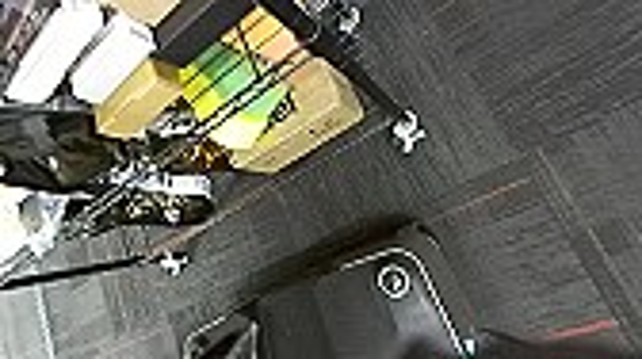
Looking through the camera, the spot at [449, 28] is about eighty-five centimetres away.
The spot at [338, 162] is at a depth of ninety-six centimetres.
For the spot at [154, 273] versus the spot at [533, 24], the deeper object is the spot at [154, 273].
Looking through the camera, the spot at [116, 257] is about one hundred twenty-three centimetres away.
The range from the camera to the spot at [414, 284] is fifty-nine centimetres.
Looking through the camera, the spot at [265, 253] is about one hundred five centimetres away.
